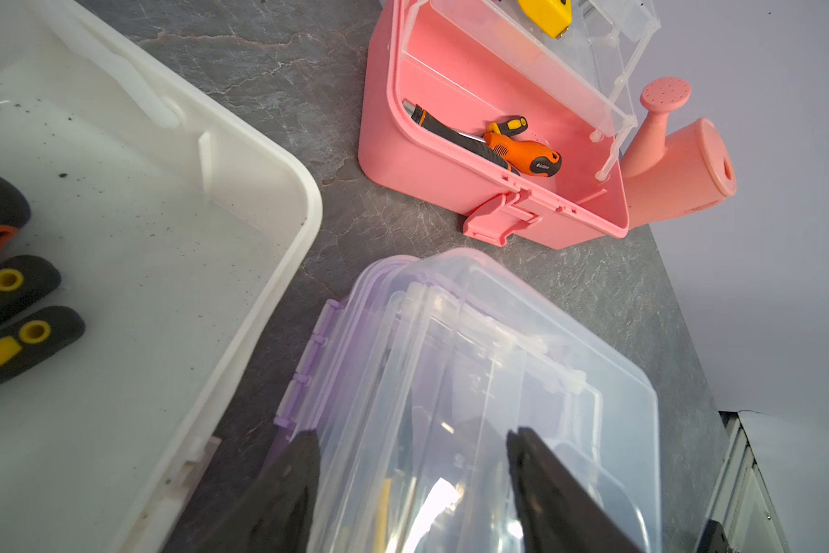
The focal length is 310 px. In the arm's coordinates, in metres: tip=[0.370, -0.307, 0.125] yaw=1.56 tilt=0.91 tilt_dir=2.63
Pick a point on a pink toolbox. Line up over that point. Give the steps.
Pink toolbox: pixel (430, 66)
Spot straight below the gripper: (311, 413)
Error right in the image ≈ 0.087 m
Error up in the image ≈ 0.288 m
Image right, in the arm's axes = (cos(yaw), sin(yaw)) = (cos(1.56), sin(1.56)) = (0.011, 1.000)
Image up, in the arm's axes = (-sin(yaw), cos(yaw)) = (-1.000, 0.011)
Move = error right × image right + error up × image up = 0.087 × (0.011, 1.000) + 0.288 × (-1.000, 0.011) = (-0.287, 0.090) m
New position = tip + move = (0.370, -0.307) + (-0.287, 0.090) = (0.083, -0.217) m
Distance to move = √((-0.287)² + 0.090²) = 0.301 m
Lined up before moving (within 0.02 m)? 0.301 ≥ 0.02, so no
